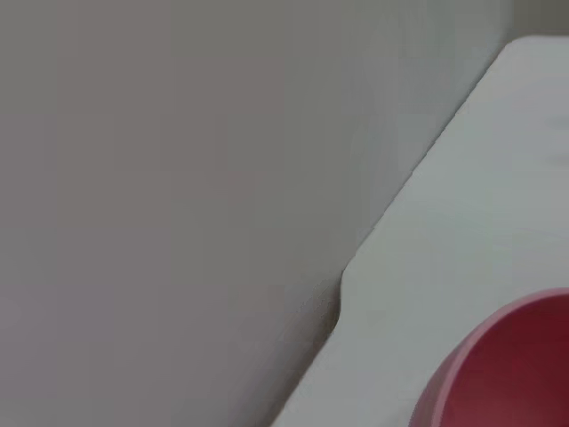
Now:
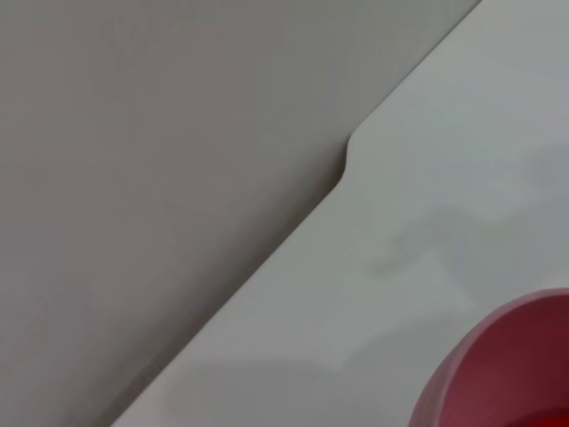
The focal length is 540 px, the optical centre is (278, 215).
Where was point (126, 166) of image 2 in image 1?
[104, 343]
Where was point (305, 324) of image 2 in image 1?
out of view
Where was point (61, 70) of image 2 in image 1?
[24, 275]
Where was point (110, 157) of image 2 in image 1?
[85, 338]
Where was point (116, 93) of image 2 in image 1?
[83, 281]
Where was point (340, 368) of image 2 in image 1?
out of view
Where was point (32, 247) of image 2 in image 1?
out of view
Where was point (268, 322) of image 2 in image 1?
out of view
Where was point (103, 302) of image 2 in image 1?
out of view
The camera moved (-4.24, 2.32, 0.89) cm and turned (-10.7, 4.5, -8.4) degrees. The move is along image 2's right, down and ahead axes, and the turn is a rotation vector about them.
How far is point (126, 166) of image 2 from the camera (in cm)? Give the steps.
In image 1: (104, 343)
Lens distortion: small
Without the rotation = (104, 343) rotated by (10.7, -4.5, 8.4) degrees = (51, 213)
Shift in x = 51 − 126 = -75 px
Pixels from centre = 51 − 278 = -227 px
Depth = (focal length × move right − pixels from centre × move ahead) ÷ shift = (540 × (-4.24) − (-227) × 0.89) ÷ (-75) = (-2289.6 − (-202.03)) ÷ (-75) = -2087.57 ÷ (-75) = 27.8 cm
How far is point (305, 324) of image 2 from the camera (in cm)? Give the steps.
In image 1: out of view, so can't triangulate
Estimated depth ≈ 36.1 cm
